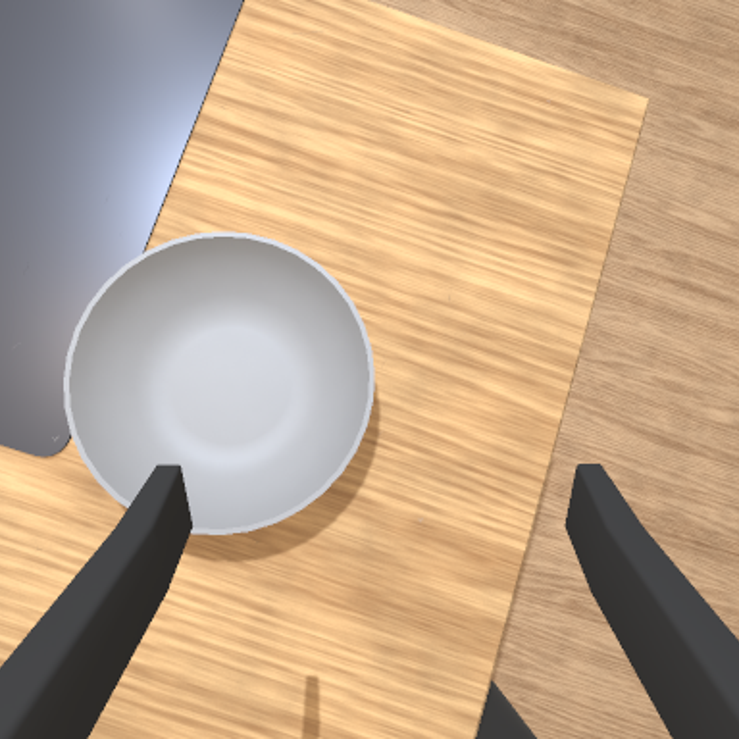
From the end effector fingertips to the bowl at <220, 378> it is 0.236 metres.
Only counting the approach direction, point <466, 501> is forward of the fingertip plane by 0.171 metres.
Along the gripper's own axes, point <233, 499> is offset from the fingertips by 0.081 metres to the left, 0.128 metres down and 0.147 metres forward.
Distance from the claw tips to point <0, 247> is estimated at 0.339 metres.
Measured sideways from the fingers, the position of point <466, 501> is 0.056 metres to the right.
